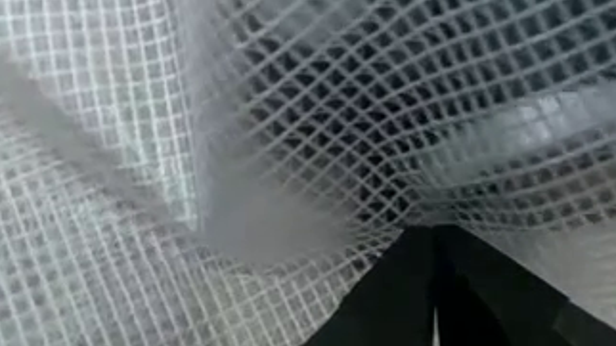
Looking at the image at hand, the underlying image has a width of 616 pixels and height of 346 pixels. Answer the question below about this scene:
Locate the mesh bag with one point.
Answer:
(418, 192)

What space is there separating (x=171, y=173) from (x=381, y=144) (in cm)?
4.0

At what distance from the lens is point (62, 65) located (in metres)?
0.12

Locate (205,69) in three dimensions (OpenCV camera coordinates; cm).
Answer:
(-1.8, -1.9, 11.6)

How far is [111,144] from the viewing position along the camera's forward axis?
0.12 m

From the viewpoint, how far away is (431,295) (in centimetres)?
7.8

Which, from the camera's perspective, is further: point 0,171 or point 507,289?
point 0,171

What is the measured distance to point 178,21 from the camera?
0.12 metres

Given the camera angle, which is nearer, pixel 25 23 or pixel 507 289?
pixel 507 289

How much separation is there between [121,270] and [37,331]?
0.02 metres

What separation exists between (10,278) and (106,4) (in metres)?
0.05

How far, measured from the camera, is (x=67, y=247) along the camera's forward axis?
0.385 feet

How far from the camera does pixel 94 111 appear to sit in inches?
4.77

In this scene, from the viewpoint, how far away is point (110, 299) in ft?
0.38

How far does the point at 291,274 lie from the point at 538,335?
0.07 meters

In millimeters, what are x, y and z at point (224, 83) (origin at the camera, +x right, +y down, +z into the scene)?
(-15, -16, 115)

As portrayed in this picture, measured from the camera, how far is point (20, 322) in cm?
11.4

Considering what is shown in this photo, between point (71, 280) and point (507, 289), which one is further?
point (71, 280)
